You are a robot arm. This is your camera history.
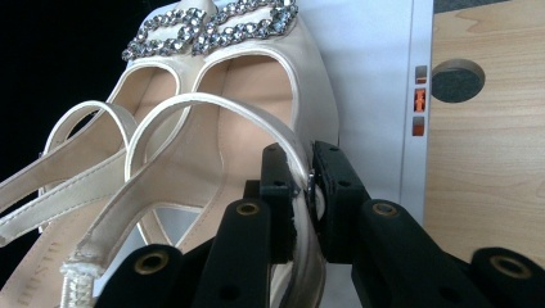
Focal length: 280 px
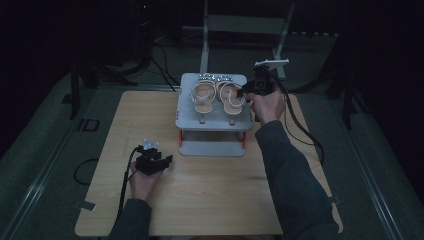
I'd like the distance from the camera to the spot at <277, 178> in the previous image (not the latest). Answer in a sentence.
The distance between the camera and the spot at <277, 178> in the previous image (not the latest) comes out to 8.3 cm.
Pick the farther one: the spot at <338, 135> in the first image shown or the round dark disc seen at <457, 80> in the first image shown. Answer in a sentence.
As for the spot at <338, 135> in the first image shown and the round dark disc seen at <457, 80> in the first image shown, the farther away is the round dark disc seen at <457, 80> in the first image shown.
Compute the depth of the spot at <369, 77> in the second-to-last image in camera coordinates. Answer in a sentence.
Measured from the camera, the spot at <369, 77> in the second-to-last image is 15.1 cm away.
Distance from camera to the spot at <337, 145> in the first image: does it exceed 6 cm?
yes
